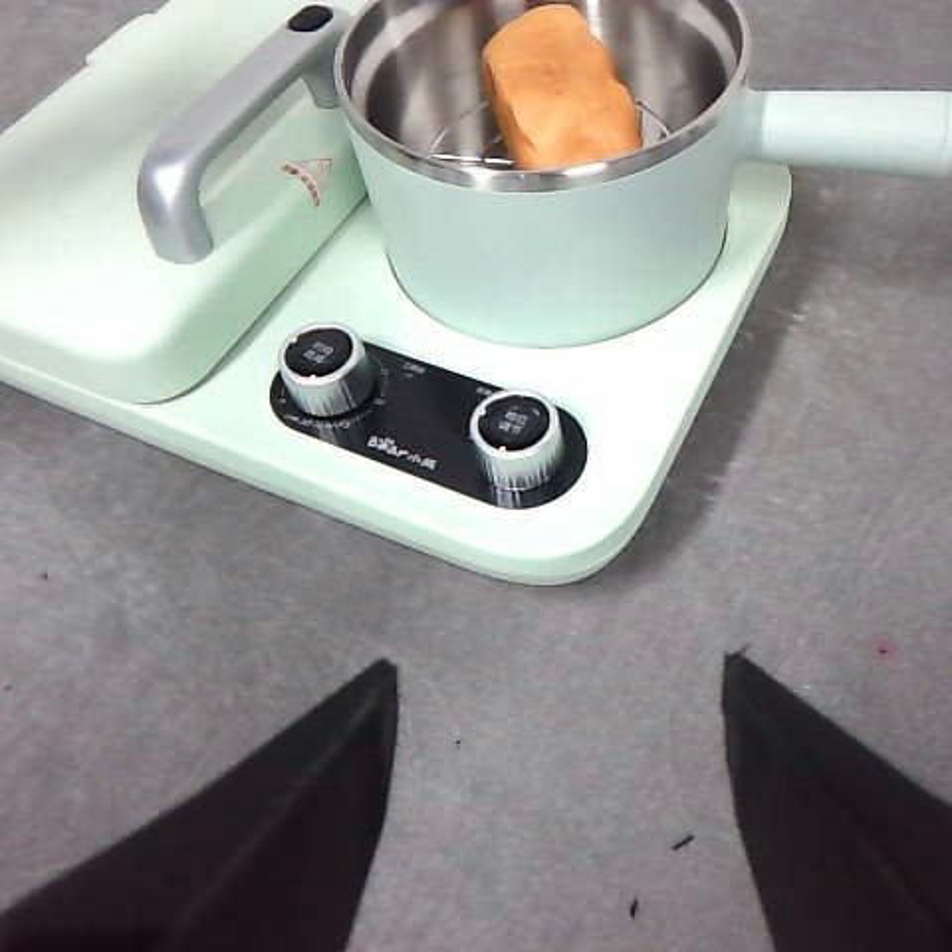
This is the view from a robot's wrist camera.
the orange-brown potato depth along approach from the gripper tips - 25.5 centimetres.
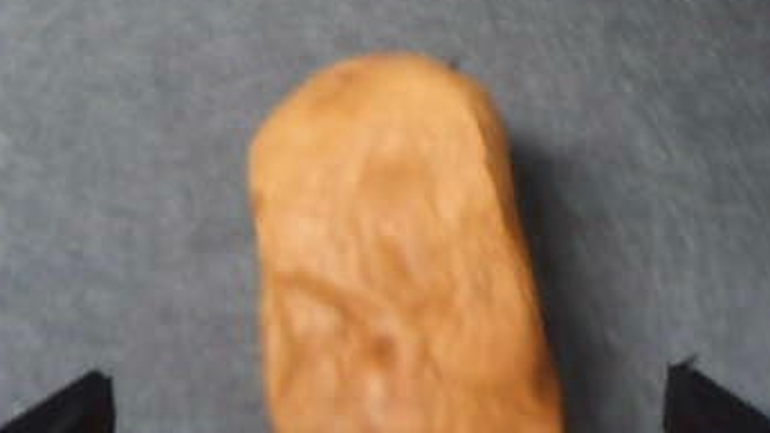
the potato depth along approach from the gripper tips - 4.1 centimetres.
